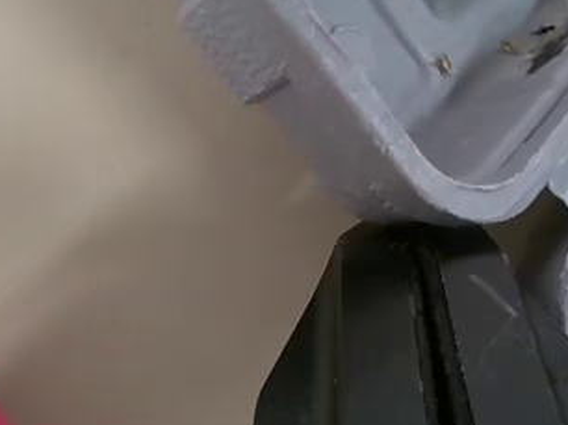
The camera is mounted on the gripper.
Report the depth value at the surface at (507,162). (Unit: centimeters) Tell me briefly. The distance from the camera to the surface at (507,162) is 8.3 cm.
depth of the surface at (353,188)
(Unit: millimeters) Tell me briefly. The distance from the camera to the surface at (353,188) is 76 mm.
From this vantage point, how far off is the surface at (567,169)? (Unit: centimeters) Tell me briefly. In camera coordinates, the surface at (567,169) has a depth of 8.8 cm.
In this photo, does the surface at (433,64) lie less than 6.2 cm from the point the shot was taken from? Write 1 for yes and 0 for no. 0
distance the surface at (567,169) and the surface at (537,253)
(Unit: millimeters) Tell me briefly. Between the surface at (567,169) and the surface at (537,253), the distance is 11 mm.
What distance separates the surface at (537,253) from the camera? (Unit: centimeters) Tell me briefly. The distance from the camera to the surface at (537,253) is 9.1 cm.
